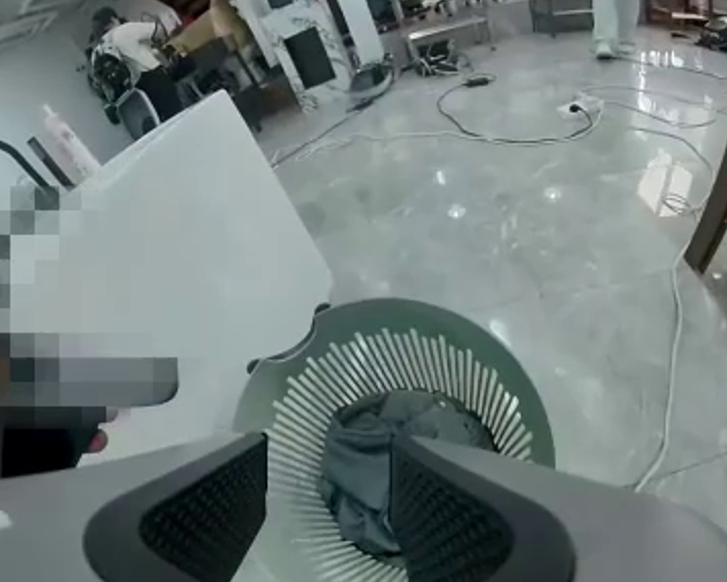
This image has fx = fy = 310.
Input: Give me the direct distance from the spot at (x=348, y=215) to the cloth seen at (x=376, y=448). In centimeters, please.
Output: Around 79.2 centimeters.
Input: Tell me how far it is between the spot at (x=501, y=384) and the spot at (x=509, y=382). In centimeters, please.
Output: Best guess: 2.2 centimeters.
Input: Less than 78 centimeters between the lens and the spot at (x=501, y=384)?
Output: yes
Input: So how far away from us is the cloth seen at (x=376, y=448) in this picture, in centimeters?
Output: About 42.1 centimeters from the camera.
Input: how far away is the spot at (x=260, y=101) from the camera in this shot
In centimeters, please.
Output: It's roughly 243.0 centimeters from the lens.
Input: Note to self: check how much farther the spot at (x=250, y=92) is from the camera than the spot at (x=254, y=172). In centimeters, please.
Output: Around 177.2 centimeters, I think.
